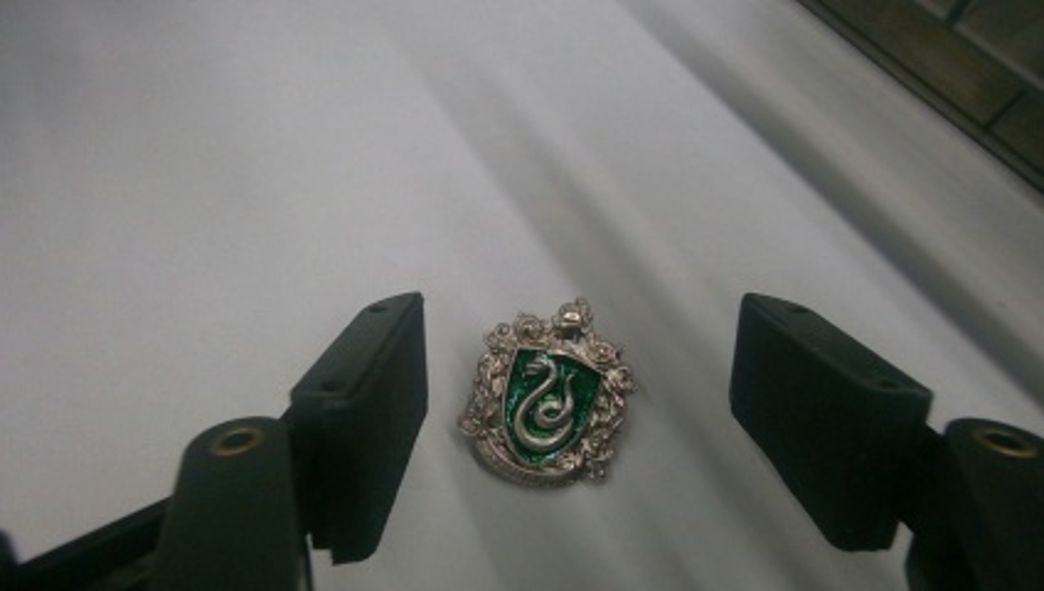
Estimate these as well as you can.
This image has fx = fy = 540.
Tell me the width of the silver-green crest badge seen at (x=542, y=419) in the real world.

Somewhere near 31 mm.

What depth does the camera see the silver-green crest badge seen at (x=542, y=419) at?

Around 110 mm.

